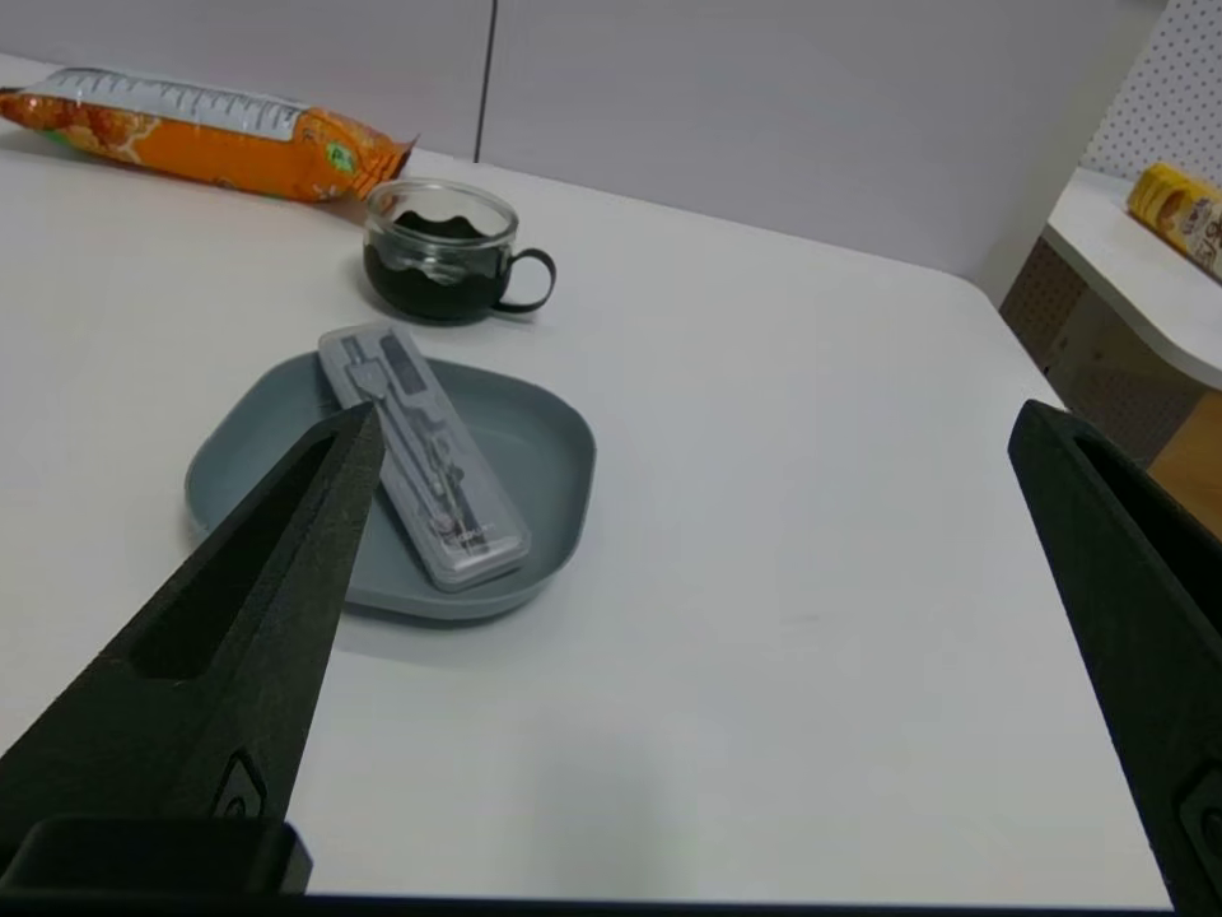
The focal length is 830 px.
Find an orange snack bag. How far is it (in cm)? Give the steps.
Pixel: (245, 142)
Endpoints: (183, 176), (199, 86)
Apparent span = √((199 − 183)² + (176 − 86)²) = 91 px
True span ≈ 5.1 cm
Distance = focal length × true span / apparent span = 830 × 5.1 / 91 = 46.5 cm
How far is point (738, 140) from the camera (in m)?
0.595
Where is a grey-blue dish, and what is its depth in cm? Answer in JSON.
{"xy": [528, 428], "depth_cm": 35.0}
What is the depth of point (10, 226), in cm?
40.8
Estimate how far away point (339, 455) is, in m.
0.102
